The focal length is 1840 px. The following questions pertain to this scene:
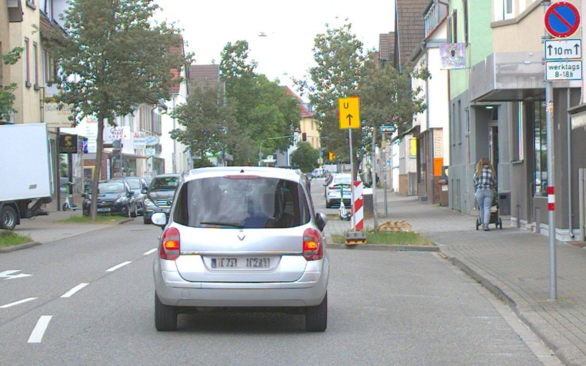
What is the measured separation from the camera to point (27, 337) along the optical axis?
1700 centimetres

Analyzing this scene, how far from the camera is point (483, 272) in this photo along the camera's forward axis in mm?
28185

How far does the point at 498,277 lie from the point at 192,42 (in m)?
37.3

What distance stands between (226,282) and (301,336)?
1.02 m

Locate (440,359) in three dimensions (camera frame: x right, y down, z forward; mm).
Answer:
(1216, 1441, 15107)

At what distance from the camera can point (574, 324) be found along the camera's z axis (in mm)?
17901

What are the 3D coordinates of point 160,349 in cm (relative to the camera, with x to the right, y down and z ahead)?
(-113, 141, 1575)

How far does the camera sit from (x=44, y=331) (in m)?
17.5

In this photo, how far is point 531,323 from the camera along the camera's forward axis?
1869 cm

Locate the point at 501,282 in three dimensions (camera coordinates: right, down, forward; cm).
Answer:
(285, 136, 2519)

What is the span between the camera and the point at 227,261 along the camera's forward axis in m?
16.6

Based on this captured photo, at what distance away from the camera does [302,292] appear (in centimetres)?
1671

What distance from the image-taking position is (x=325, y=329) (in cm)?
1715

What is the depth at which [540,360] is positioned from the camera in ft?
49.8
